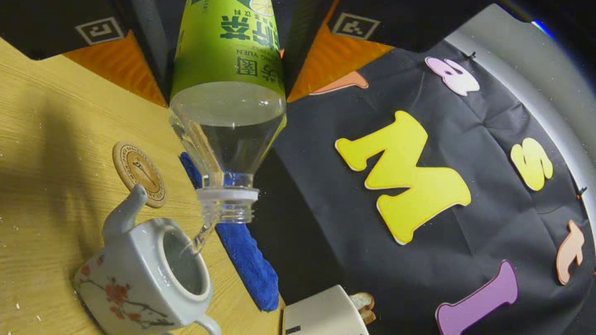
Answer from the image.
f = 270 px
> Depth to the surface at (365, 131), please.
Roughly 27.4 inches.
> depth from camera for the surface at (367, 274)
Around 22.3 inches.
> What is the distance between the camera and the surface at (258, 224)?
Around 24.1 inches.
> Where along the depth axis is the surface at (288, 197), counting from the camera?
The depth is 24.8 inches.
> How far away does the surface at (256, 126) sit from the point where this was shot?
The camera is 4.3 inches from the surface at (256, 126).
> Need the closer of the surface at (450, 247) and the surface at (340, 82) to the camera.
The nearer one is the surface at (450, 247).
